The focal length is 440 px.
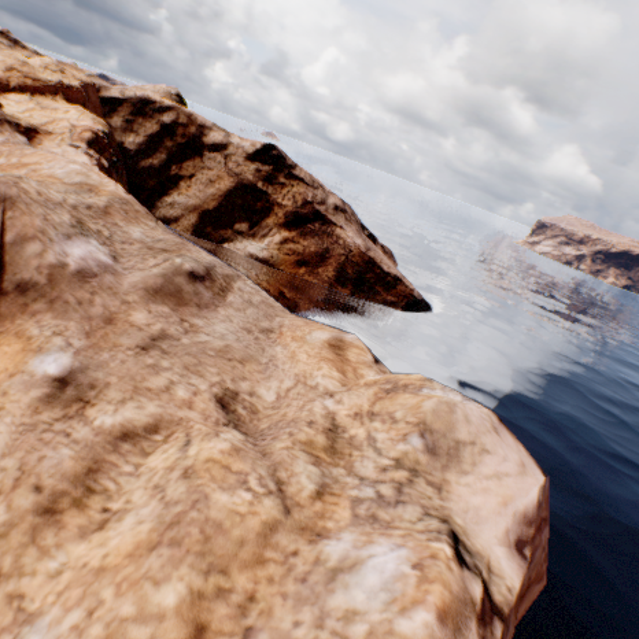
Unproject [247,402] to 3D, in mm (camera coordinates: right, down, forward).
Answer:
(-1519, 1735, 9050)

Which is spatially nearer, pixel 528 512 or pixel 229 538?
pixel 229 538

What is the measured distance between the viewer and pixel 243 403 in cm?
897

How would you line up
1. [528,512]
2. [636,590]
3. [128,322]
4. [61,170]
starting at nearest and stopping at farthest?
1. [528,512]
2. [128,322]
3. [61,170]
4. [636,590]

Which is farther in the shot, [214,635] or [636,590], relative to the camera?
[636,590]

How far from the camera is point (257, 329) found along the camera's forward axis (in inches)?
442

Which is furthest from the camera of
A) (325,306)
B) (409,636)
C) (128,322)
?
(325,306)

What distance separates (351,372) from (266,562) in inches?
216

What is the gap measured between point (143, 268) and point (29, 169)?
6339 mm

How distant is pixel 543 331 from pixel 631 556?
37861 mm

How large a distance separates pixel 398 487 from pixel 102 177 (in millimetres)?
12602

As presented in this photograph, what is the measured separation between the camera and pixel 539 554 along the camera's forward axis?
796 centimetres

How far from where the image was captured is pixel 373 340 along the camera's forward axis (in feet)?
107

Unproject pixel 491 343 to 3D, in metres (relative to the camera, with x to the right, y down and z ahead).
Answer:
(16.10, 2.29, 42.68)

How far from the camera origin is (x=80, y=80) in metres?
34.3

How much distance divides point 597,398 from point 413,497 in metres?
39.0

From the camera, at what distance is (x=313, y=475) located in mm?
7295

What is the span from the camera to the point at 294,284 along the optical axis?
37.6 metres

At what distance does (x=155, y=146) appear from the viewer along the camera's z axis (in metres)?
39.7

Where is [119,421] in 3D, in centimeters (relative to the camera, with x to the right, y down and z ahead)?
(-361, 184, 764)

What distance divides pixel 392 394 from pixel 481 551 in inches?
139

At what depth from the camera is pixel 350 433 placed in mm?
8508
